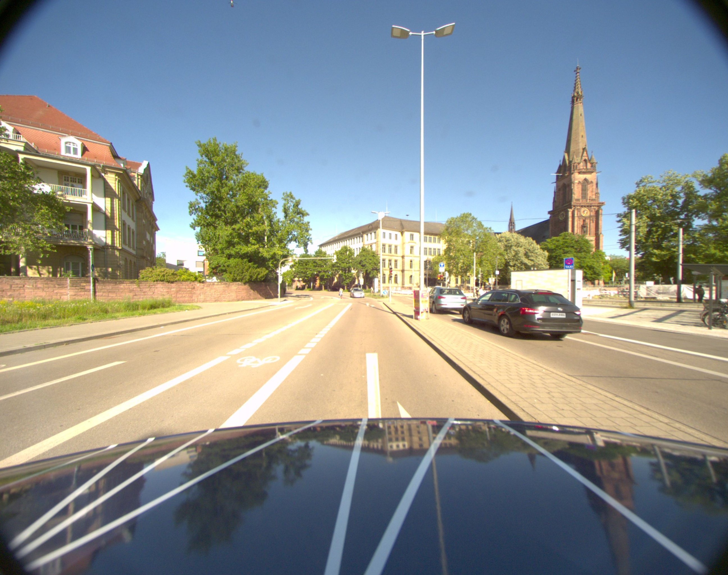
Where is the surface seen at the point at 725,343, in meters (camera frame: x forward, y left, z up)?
(7.69, -10.82, -1.60)

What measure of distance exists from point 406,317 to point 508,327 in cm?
573

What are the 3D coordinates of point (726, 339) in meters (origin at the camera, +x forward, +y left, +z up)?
(8.27, -11.67, -1.59)

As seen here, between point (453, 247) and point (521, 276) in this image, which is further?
point (453, 247)

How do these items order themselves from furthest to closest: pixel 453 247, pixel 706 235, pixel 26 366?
pixel 453 247 → pixel 706 235 → pixel 26 366

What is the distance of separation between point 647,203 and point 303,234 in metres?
60.0

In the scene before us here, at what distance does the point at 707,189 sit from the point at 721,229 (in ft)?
29.3

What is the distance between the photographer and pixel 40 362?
645 centimetres

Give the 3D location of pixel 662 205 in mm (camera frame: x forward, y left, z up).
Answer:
(41332, -48035, 13658)

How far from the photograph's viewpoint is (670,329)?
1012 centimetres

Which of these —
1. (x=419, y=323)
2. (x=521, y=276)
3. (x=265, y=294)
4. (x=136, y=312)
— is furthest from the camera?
(x=265, y=294)

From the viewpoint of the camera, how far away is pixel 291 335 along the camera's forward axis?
933cm

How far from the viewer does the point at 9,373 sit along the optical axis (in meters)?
5.67

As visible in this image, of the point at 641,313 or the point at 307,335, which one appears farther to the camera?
the point at 641,313

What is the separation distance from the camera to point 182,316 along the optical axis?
1502cm

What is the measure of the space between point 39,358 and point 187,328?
498cm

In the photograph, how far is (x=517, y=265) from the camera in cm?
6401

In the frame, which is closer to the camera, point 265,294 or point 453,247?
point 265,294

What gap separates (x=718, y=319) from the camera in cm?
975

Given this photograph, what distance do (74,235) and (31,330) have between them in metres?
25.1

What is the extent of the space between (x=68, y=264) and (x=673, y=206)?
8785 centimetres

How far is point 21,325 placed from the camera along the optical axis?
10.5 metres

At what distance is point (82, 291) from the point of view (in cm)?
1974
